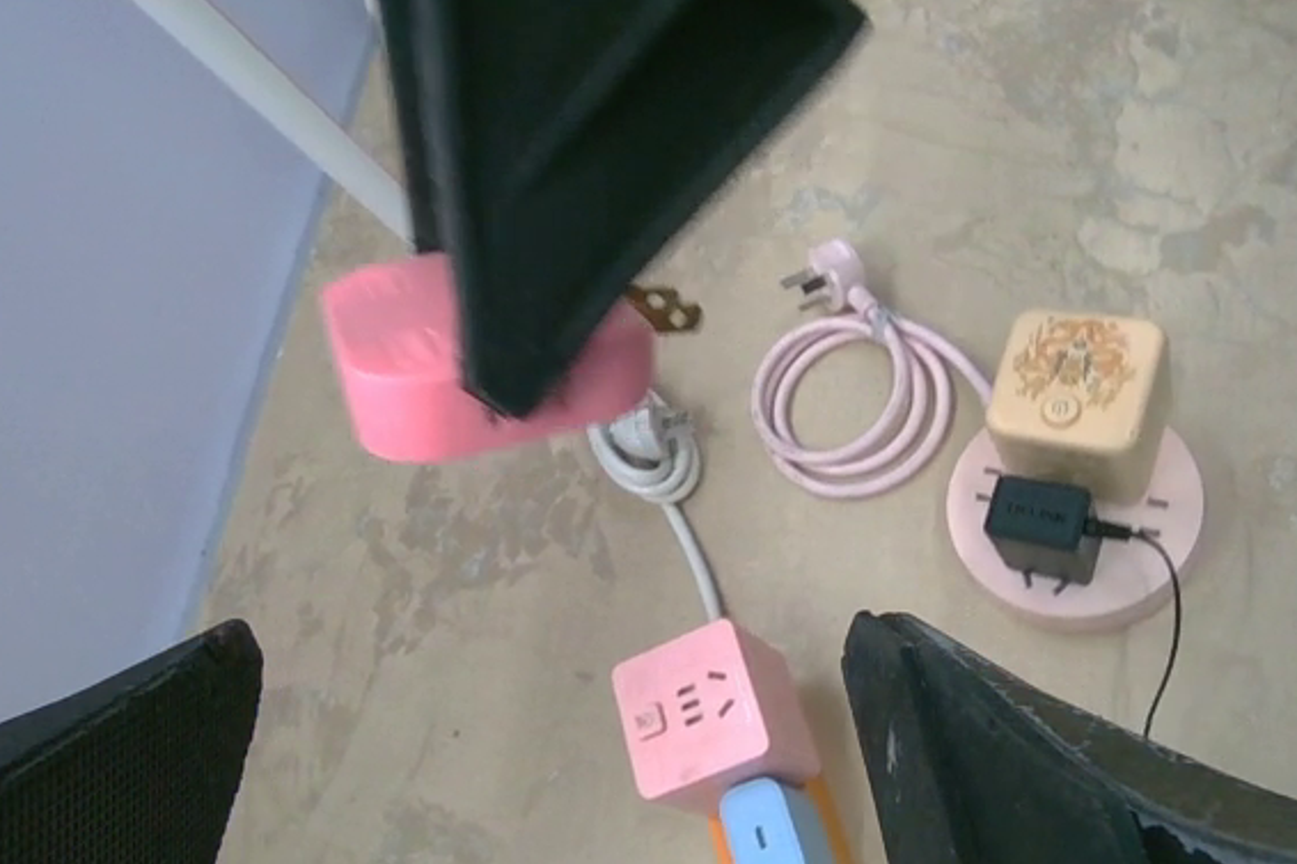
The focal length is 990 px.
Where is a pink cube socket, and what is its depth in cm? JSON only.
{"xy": [704, 693], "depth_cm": 39.3}
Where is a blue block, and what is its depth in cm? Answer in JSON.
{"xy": [773, 821], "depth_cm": 37.9}
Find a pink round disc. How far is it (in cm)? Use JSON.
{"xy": [1096, 608], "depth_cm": 39.3}
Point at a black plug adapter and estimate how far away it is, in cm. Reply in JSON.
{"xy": [1041, 535], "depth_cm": 36.5}
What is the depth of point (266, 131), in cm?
80.4
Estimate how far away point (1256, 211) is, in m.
0.449
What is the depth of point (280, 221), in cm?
81.4
